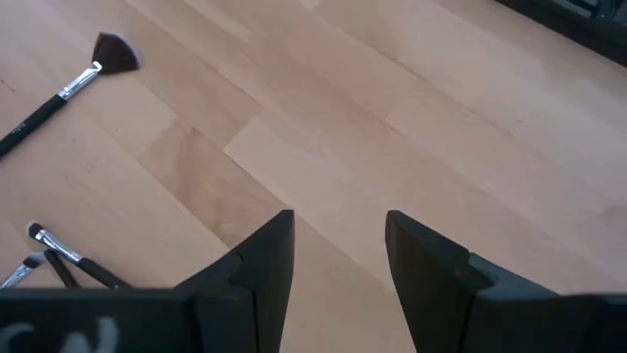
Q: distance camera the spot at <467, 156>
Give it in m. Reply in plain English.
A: From where the picture was taken, the spot at <467, 156> is about 0.228 m away.
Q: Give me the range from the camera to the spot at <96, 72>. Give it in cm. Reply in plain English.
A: Seen from the camera, the spot at <96, 72> lies at a depth of 26.7 cm.
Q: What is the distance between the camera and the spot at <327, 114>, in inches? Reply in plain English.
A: In this image, the depth of the spot at <327, 114> is roughly 9.6 in.
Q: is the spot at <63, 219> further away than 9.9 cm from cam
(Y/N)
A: Y.
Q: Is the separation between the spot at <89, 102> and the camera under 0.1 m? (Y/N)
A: N.
